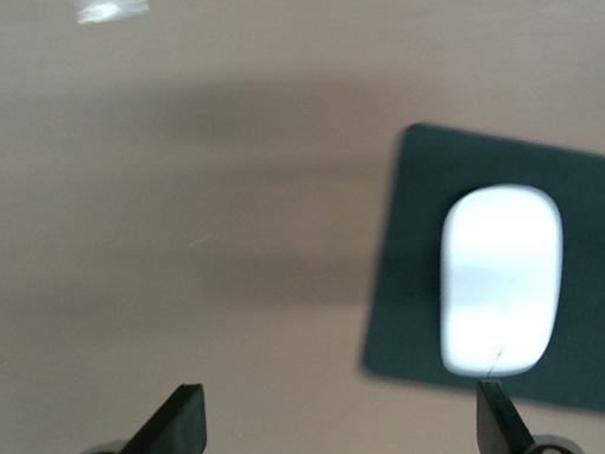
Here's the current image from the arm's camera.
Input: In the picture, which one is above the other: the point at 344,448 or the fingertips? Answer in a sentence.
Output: In the picture, the fingertips are above the point at 344,448.
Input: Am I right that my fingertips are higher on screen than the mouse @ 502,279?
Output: No.
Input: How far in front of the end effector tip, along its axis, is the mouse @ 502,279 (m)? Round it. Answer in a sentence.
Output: Along the gripper's pointing direction, the mouse @ 502,279 lies ahead of the fingertips by 0.08 m.
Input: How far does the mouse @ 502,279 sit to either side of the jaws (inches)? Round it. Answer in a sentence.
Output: Relative to the jaws, the side-to-side position of the mouse @ 502,279 is 3 in right.
